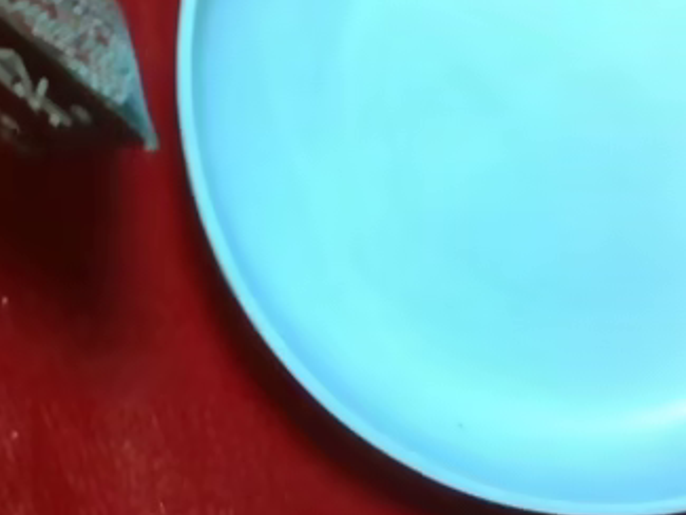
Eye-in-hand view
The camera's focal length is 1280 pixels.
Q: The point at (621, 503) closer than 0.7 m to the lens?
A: Yes
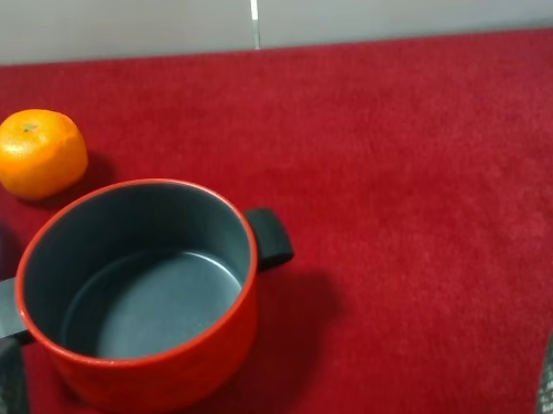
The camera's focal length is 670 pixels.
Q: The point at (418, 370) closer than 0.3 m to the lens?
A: No
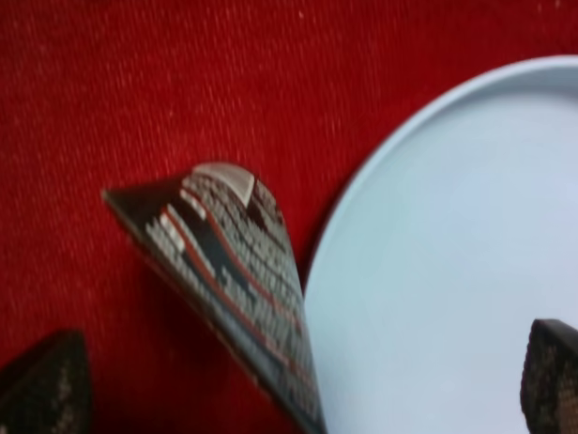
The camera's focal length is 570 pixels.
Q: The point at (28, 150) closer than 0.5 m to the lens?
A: Yes
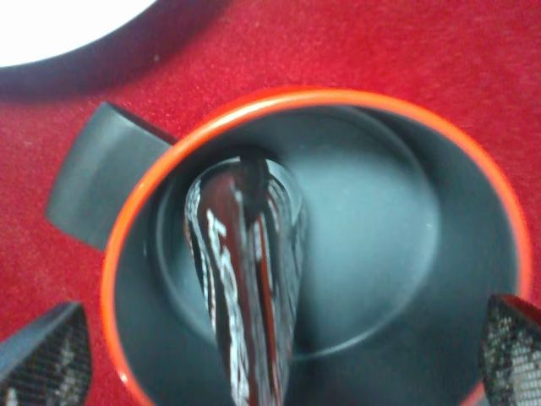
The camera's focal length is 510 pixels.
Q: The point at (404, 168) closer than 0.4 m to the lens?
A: Yes
